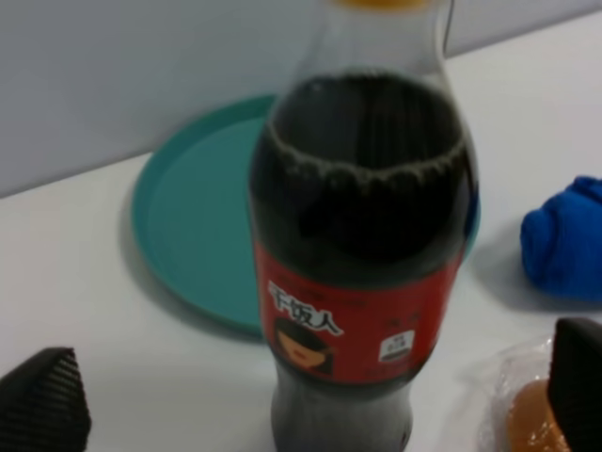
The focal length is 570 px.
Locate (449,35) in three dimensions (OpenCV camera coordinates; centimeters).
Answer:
(12.6, -17.0, 50.6)

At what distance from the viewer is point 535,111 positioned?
449 millimetres

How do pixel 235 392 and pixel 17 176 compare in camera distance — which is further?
pixel 17 176

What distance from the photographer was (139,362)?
0.270 metres

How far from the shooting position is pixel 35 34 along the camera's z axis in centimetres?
31.8

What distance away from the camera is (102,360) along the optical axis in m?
0.270

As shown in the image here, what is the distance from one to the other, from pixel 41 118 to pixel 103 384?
179mm

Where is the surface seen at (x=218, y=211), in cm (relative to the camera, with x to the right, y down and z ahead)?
(-5.2, -1.0, 34.1)

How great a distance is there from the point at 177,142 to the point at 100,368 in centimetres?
16.8

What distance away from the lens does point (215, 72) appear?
39.8cm

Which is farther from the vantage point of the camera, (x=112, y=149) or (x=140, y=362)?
(x=112, y=149)

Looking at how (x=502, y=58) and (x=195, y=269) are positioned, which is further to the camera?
(x=502, y=58)

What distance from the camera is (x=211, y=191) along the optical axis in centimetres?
35.4

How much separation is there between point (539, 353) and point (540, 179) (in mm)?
157

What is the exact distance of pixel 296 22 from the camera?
0.409 m

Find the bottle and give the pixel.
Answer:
[362, 255]

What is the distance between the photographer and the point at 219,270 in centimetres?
30.7

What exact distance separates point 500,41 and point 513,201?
0.761 ft
